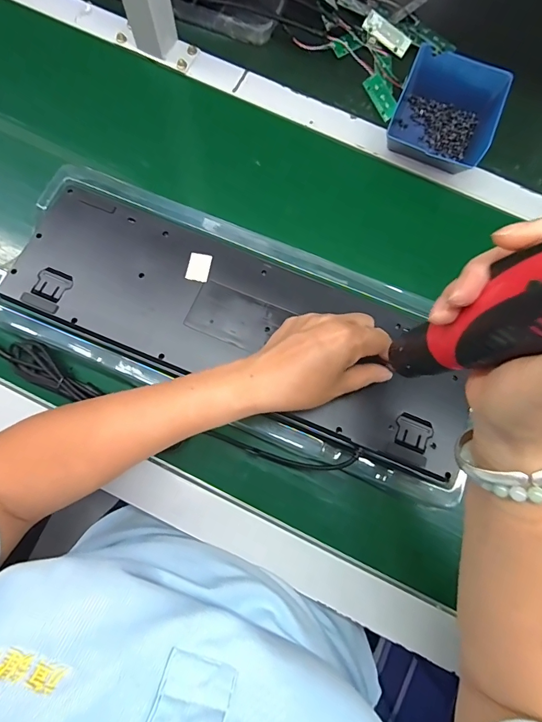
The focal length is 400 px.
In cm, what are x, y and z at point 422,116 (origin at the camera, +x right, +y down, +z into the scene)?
(17.9, -29.1, 45.3)

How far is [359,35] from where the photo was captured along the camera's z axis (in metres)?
0.471

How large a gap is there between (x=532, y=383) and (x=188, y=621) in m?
0.229

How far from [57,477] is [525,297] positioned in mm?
296

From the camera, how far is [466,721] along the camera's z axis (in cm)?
28.7

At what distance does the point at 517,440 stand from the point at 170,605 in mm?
218

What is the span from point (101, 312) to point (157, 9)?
1.145 ft

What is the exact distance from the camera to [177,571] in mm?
309

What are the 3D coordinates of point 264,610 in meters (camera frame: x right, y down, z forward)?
(-0.005, 0.185, 0.311)

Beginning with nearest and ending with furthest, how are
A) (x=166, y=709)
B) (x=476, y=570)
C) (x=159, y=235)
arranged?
(x=166, y=709)
(x=476, y=570)
(x=159, y=235)

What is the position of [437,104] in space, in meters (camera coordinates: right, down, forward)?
(0.199, -0.307, 0.455)

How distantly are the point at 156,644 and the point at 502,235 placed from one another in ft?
0.887

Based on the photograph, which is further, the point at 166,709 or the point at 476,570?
the point at 476,570

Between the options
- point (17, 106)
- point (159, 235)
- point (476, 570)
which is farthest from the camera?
point (17, 106)

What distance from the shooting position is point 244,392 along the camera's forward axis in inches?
11.30

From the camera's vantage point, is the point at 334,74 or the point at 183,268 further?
the point at 334,74

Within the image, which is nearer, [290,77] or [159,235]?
[159,235]

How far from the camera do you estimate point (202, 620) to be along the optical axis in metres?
0.252

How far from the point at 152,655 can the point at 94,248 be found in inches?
12.77

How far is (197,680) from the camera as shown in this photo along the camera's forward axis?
22.3cm

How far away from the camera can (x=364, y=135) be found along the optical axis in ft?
1.497

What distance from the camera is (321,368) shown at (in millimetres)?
291

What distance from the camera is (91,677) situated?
204 millimetres
